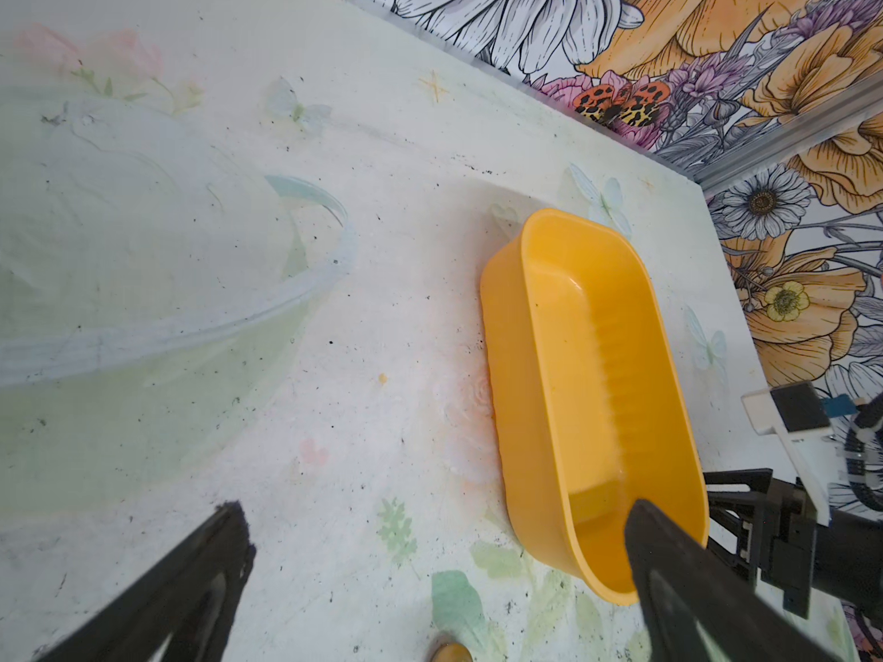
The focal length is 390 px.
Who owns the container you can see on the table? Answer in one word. Unknown
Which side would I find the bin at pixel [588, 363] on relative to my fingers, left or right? Right.
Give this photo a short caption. Container on a painted tabletop
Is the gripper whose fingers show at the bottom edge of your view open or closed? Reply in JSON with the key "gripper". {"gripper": "open"}
